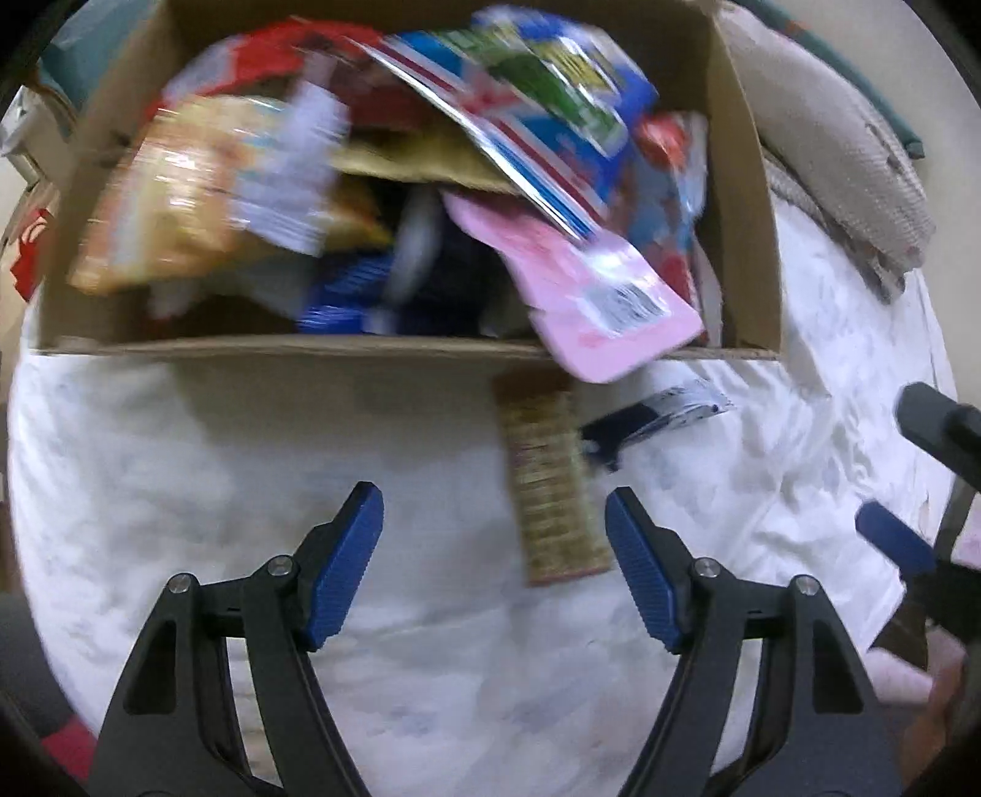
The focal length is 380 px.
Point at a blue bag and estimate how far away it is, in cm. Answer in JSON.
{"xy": [552, 80], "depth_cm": 8.8}
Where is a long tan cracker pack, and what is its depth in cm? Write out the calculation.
Position in the image: (549, 485)
Edges: (507, 481), (585, 465)
Span in the image = sqrt((585 - 507)^2 + (481 - 465)^2) = 80 px
Actual span: about 3.5 cm
Depth = focal length * actual span / span in the image = 380 * 3.5 / 80 = 16.6 cm
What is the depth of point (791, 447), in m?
0.177
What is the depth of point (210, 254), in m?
0.084
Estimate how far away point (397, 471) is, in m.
0.156
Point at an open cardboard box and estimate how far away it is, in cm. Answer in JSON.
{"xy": [742, 184], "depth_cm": 11.5}
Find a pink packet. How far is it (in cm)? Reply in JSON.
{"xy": [589, 289], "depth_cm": 10.3}
